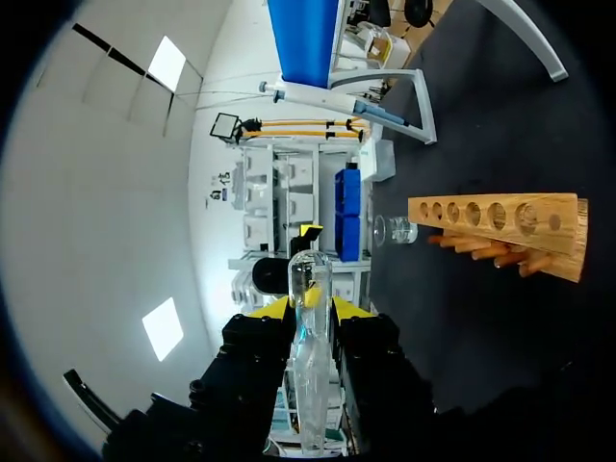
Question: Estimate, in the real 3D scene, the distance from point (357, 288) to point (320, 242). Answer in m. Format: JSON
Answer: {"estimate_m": 0.75}

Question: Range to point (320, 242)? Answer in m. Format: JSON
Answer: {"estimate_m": 2.44}

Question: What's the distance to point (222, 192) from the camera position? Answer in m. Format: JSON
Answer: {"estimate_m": 2.36}

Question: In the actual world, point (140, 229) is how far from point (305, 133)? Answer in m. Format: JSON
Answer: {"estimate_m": 1.86}

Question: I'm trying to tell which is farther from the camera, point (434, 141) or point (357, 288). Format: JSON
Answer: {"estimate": "point (357, 288)"}

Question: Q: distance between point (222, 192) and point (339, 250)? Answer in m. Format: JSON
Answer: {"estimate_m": 1.58}

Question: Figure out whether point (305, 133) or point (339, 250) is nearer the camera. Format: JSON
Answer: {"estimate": "point (305, 133)"}

